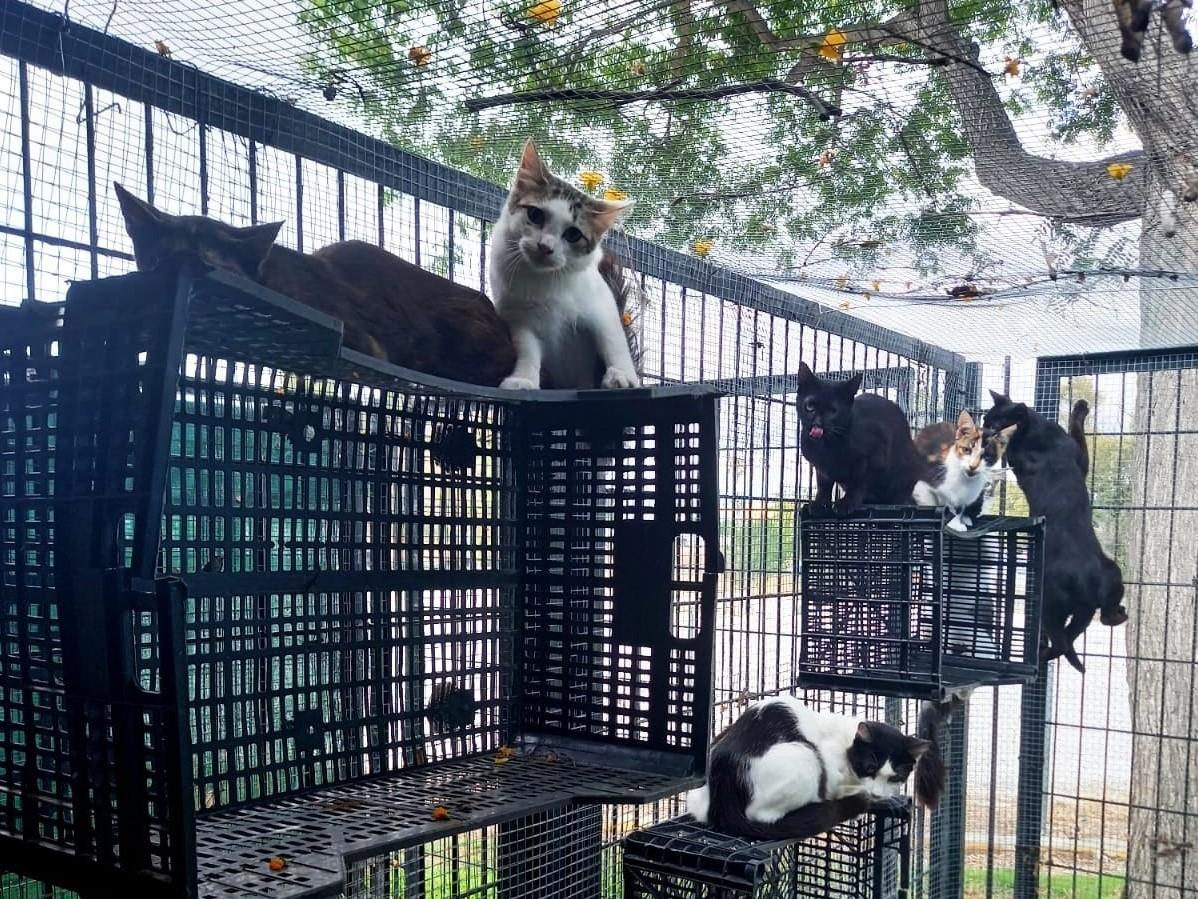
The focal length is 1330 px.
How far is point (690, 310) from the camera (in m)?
2.18
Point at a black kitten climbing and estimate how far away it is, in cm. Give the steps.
Pixel: (1064, 523)
Opposite edges: (1026, 405), (1083, 669)
Apparent size = √((1083 − 1026)² + (669 − 405)²) = 270 px
Actual size ≈ 47.1 cm
Distance from the camera = focal length × actual size / apparent size = 1330 × 47.1 / 270 = 232.0 cm
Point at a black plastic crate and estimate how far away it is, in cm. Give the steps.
Pixel: (919, 603)
Opposite edges: (804, 605), (1039, 601)
Apparent size = √((1039 − 804)² + (605 − 601)²) = 235 px
Actual size ≈ 37.1 cm
Distance from the camera = focal length × actual size / apparent size = 1330 × 37.1 / 235 = 210.0 cm
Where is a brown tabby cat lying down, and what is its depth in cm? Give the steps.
Pixel: (344, 293)
Opposite edges: (121, 210), (513, 354)
Apparent size = √((513 − 121)² + (354 − 210)²) = 418 px
Actual size ≈ 47.6 cm
Distance from the camera = focal length × actual size / apparent size = 1330 × 47.6 / 418 = 151.5 cm
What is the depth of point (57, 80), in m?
1.40
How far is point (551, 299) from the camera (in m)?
1.71
